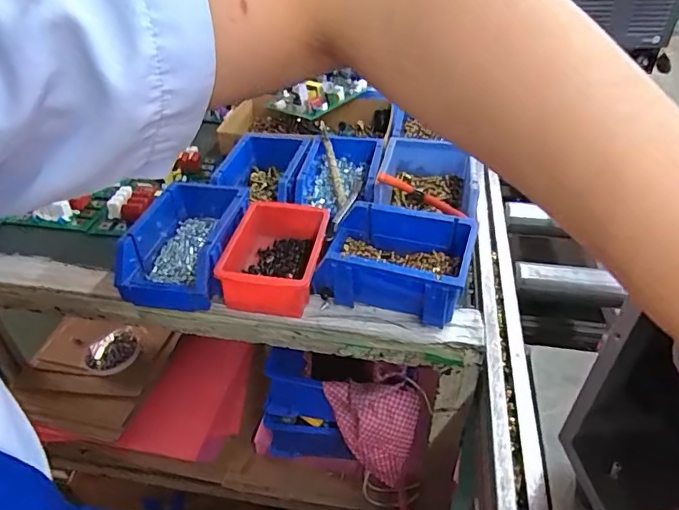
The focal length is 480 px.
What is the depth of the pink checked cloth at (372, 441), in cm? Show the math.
Edges: (390, 384), (390, 487)
Physical size ≈ 13.7 cm
Apparent size = 487 - 384 = 103 px
Distance from the camera = focal length × physical size / apparent size = 480 × 13.7 / 103 = 63.8 cm
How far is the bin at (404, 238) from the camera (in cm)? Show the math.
Edges: (328, 247), (467, 278)
Physical size ≈ 15.3 cm
Apparent size = √((467 - 328)² + (278 - 247)²) = 142 px
Distance from the camera = focal length × physical size / apparent size = 480 × 15.3 / 142 = 51.7 cm
